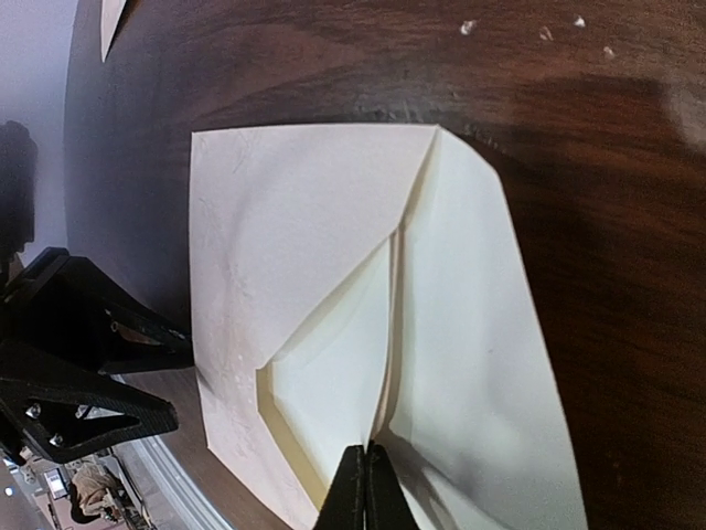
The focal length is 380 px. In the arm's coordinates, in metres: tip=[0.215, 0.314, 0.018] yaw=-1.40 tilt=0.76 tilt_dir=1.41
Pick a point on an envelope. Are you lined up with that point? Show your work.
Envelope: pixel (364, 309)
Spot straight below the gripper: (375, 455)
Gap right in the picture ~ -0.003 m
Gap up in the picture ~ 0.044 m
Picture right, in the arm's axes = (cos(yaw), sin(yaw)) = (cos(-1.40), sin(-1.40)) = (0.170, -0.985)
Picture up, in the arm's axes = (-sin(yaw), cos(yaw)) = (0.985, 0.170)
Move = gap right * picture right + gap up * picture up = -0.003 * (0.170, -0.985) + 0.044 * (0.985, 0.170) = (0.043, 0.010) m
Target = tip + move = (0.215, 0.314) + (0.043, 0.010) = (0.258, 0.324) m
Length of the move = sqrt(0.043**2 + 0.010**2) = 0.044 m
Lined up (within 0.02 m)? 0.044 >= 0.02, so no
